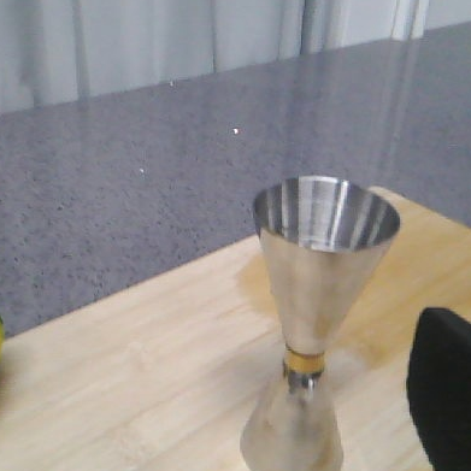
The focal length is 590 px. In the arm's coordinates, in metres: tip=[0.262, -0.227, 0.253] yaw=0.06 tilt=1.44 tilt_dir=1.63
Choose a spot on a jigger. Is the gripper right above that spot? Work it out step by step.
Jigger: pixel (324, 229)
Going straight down, the gripper lands: below the image
Error right in the image ≈ 0.045 m
Error up in the image ≈ 0.080 m
Image right, in the arm's axes = (cos(yaw), sin(yaw)) = (cos(0.06), sin(0.06)) = (0.998, 0.060)
Image up, in the arm's axes = (-sin(yaw), cos(yaw)) = (-0.060, 0.998)
Move = error right × image right + error up × image up = 0.045 × (0.998, 0.060) + 0.080 × (-0.060, 0.998) = (0.040, 0.083) m
New position = tip + move = (0.262, -0.227) + (0.040, 0.083) = (0.302, -0.144) m
Length of the move = √(0.040² + 0.083²) = 0.092 m
Lined up (within 0.02 m)? 0.092 ≥ 0.02, so no
